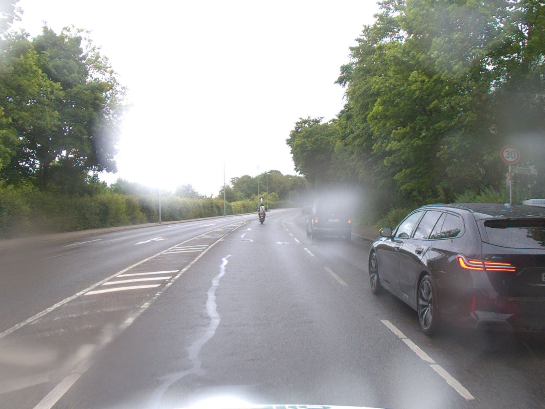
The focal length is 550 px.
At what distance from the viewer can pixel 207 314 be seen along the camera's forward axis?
23.3 ft

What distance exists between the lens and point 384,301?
816 cm

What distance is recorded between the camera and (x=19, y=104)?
81.8ft

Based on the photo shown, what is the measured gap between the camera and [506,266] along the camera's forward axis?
5218mm

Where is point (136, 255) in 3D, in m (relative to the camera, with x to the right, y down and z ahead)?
(-3.61, 1.30, 14.50)

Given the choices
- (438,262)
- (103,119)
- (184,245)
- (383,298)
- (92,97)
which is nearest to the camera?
(438,262)

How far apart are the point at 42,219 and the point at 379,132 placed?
1759cm

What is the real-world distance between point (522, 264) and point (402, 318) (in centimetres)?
214

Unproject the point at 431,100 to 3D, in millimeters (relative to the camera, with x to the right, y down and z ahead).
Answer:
(6373, -3983, 22264)

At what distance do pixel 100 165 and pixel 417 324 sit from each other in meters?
33.0

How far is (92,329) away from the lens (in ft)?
20.3

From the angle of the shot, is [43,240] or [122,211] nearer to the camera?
[43,240]

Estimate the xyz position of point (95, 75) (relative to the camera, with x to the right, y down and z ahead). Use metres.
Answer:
(-12.04, -8.34, 37.08)

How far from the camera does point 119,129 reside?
34636 mm

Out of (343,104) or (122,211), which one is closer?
(343,104)

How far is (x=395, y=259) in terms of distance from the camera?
836 centimetres

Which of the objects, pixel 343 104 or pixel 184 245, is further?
pixel 343 104

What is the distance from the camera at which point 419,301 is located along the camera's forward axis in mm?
7337

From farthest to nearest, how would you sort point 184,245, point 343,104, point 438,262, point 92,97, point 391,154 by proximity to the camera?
1. point 343,104
2. point 92,97
3. point 391,154
4. point 184,245
5. point 438,262

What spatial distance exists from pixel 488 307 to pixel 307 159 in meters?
47.9

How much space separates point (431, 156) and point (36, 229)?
19.5 m

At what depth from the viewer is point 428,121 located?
21.3m

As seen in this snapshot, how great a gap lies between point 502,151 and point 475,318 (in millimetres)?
13611
